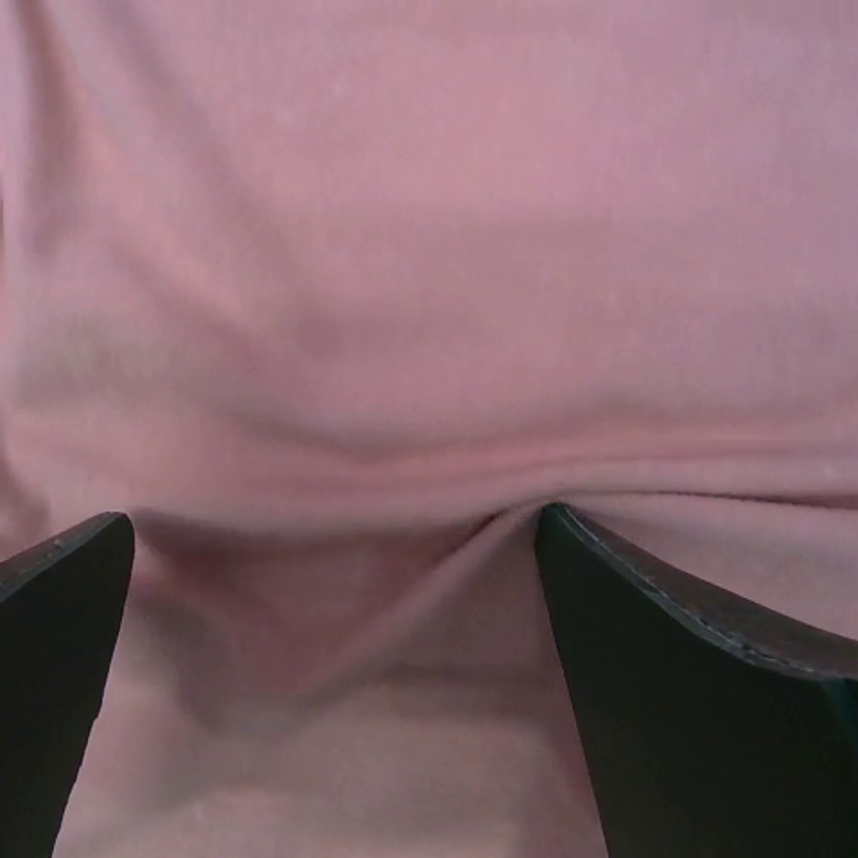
forward end effector travel left to the pink cloth at pixel (323, 288)	4.1 cm
